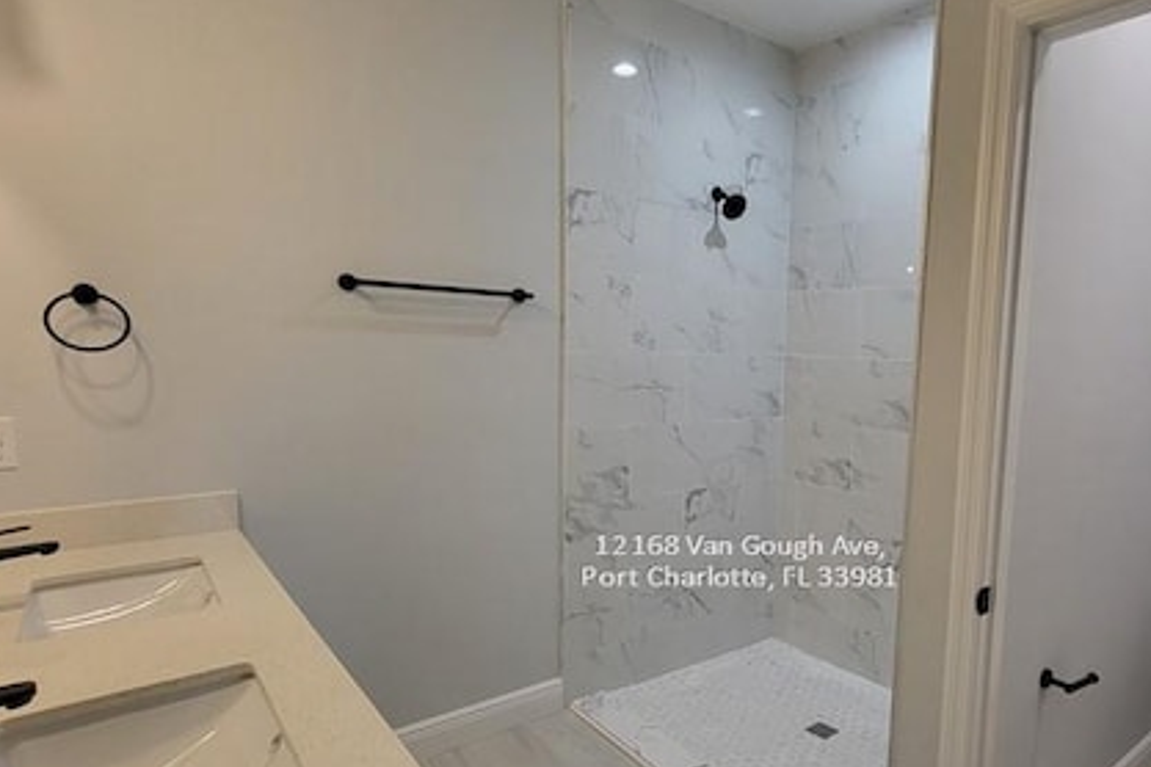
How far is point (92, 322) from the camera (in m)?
1.70
